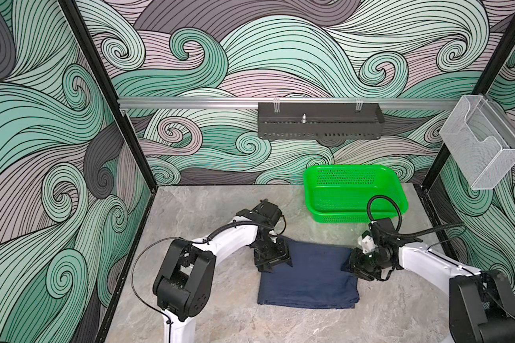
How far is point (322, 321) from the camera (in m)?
0.874
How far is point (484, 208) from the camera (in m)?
0.958
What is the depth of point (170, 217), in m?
1.142
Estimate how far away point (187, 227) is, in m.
1.105
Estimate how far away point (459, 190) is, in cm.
108.3
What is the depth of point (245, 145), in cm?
114.9
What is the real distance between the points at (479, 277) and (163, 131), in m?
1.069
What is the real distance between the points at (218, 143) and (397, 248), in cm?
77.3
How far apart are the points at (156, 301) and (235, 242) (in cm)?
45.4
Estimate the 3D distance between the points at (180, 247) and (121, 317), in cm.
52.2
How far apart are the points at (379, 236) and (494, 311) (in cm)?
30.8
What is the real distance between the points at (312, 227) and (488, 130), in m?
0.619
